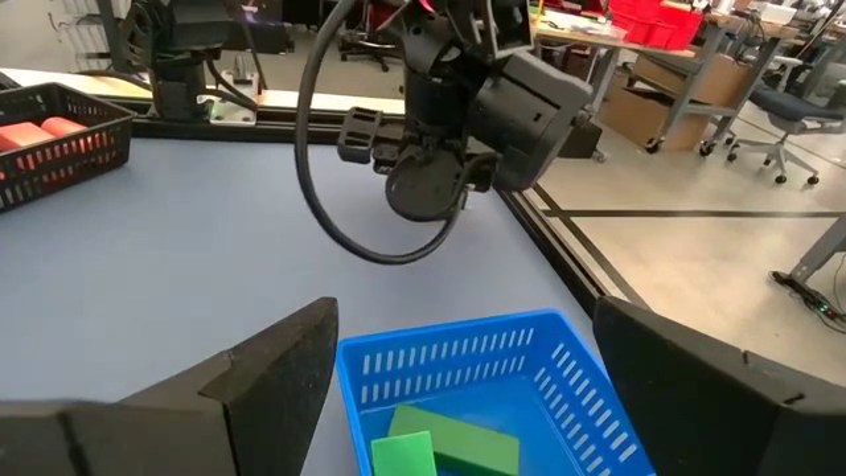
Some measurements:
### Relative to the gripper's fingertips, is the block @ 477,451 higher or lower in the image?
lower

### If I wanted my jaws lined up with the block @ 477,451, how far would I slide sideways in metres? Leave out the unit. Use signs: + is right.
0.019

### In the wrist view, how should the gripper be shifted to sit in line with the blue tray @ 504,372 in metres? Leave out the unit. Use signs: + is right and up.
[0.043, -0.131]

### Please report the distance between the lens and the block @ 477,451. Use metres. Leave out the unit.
0.238

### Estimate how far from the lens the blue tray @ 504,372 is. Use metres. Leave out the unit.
0.290

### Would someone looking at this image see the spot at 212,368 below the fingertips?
yes

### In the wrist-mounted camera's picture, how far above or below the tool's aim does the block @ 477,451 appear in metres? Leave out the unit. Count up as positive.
-0.139

